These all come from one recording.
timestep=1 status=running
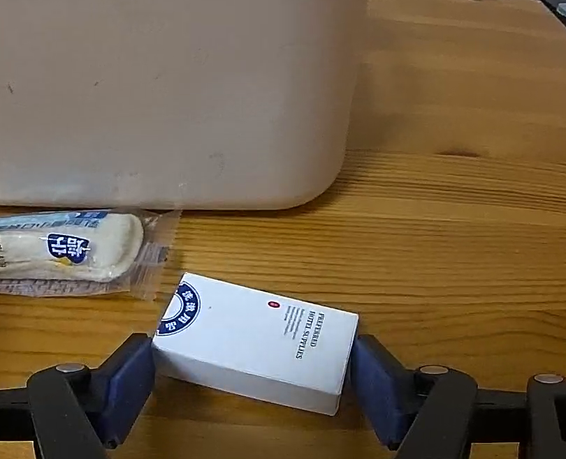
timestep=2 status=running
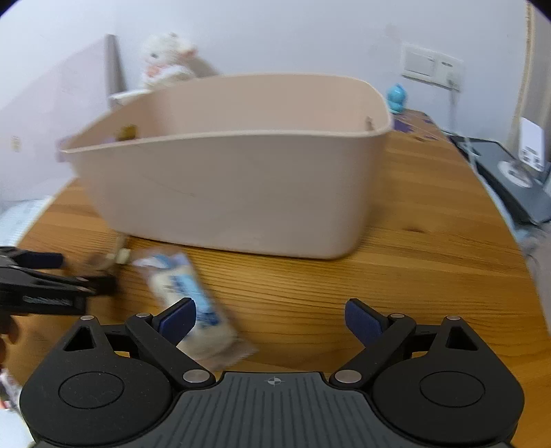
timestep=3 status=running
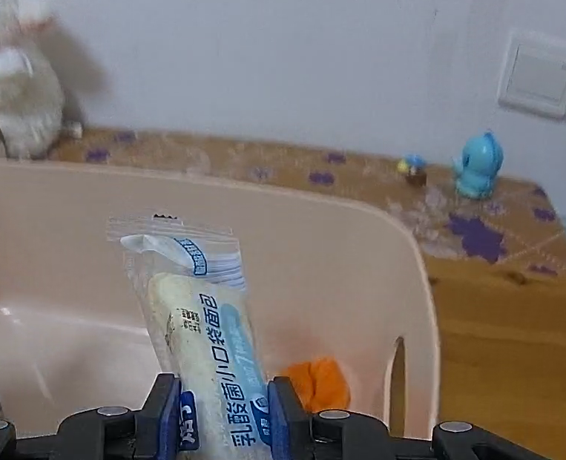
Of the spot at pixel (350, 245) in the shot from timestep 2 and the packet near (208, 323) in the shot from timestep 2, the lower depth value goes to the packet near (208, 323) in the shot from timestep 2.
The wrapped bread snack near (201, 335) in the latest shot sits 148 mm from the camera.
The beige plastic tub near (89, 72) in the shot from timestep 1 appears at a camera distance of 160 mm.
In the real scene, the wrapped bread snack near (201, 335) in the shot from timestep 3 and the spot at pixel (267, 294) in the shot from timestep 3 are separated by 187 mm, point to point.
